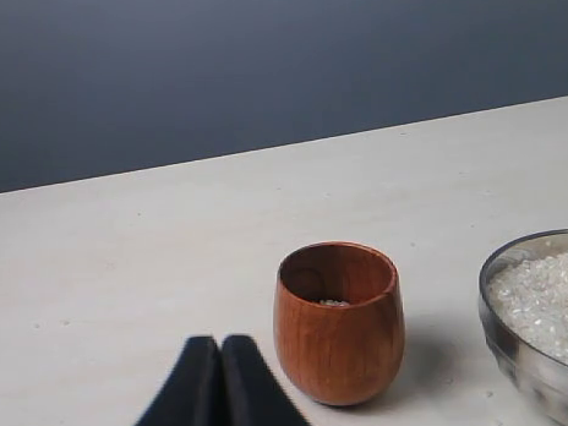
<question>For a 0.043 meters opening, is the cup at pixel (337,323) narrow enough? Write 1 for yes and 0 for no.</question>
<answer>0</answer>
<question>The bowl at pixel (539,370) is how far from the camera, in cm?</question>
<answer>29.3</answer>
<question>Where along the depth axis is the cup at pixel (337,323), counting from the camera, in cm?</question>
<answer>31.7</answer>
